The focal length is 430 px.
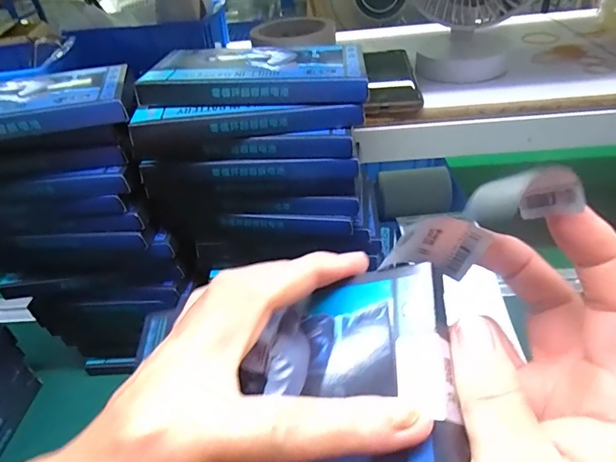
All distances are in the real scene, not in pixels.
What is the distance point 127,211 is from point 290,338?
0.216m

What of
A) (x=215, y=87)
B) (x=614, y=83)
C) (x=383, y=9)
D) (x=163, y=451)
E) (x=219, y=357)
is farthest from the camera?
(x=383, y=9)

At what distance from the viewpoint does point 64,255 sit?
0.377 meters

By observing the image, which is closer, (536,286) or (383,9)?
(536,286)

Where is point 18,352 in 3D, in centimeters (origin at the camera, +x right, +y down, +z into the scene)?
(-31.5, 13.1, 47.0)

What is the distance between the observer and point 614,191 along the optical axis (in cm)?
65.0

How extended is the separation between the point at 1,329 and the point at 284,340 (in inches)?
15.91

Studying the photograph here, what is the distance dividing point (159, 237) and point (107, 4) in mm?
451

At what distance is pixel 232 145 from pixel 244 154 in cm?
1.1

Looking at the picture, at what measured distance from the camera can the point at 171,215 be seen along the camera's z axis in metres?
0.365

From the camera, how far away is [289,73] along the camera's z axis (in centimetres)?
30.9

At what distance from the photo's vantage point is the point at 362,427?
137mm

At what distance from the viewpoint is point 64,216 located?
35.4cm

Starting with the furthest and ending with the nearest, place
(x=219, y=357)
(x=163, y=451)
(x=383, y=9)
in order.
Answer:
(x=383, y=9) → (x=219, y=357) → (x=163, y=451)

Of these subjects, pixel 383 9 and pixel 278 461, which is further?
pixel 383 9

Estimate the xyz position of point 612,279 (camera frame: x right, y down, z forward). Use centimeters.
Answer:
(10.4, 1.7, 14.8)

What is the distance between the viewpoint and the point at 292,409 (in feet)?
0.460

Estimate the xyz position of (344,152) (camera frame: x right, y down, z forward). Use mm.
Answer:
(27, -58, 318)

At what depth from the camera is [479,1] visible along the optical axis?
16.76 inches

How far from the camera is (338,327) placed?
179 mm

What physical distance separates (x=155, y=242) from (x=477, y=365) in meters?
0.287

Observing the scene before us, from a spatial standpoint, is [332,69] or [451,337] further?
[332,69]

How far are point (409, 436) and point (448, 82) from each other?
427 mm
